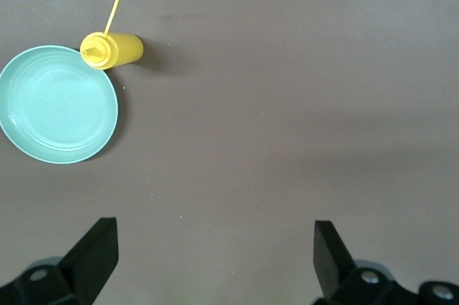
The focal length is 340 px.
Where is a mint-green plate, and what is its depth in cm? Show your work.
Location: (54, 101)
Edge pixels: (5, 66), (105, 144)
Size in pixels = √((105 - 5)² + (144 - 66)²) = 127 px
Physical size ≈ 19.9 cm
Depth = focal length × physical size / size in pixels = 340 × 19.9 / 127 = 53.3 cm
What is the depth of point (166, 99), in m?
0.58
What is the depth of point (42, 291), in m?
0.10
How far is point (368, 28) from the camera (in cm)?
57.1
